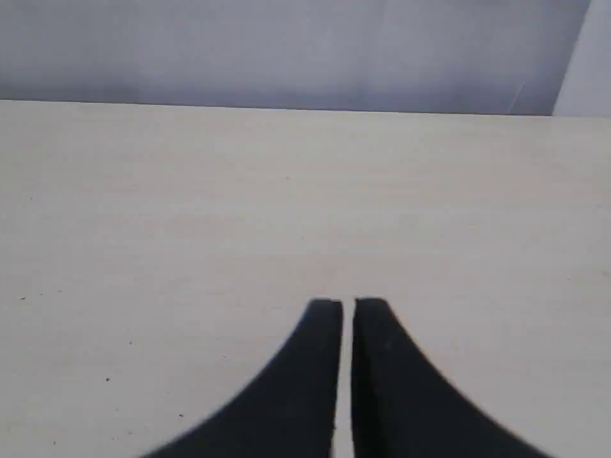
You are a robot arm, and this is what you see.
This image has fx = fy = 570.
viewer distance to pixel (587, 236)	47.0 centimetres
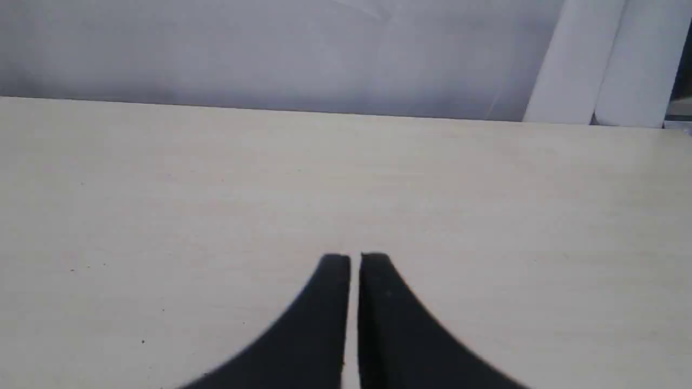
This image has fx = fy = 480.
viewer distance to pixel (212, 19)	65.6 centimetres
